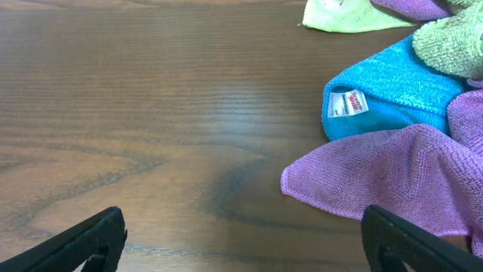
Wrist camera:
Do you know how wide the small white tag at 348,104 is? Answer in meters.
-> 0.018 meters.
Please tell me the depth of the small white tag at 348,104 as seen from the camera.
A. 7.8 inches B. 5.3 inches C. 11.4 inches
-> A
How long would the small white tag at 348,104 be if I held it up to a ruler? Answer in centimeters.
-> 2.8 centimeters.
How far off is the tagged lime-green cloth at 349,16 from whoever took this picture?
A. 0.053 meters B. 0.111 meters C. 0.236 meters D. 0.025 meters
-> C
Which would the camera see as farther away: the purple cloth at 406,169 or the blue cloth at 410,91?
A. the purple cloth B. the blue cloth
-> B
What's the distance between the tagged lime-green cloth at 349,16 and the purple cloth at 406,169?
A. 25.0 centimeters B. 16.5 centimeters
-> B
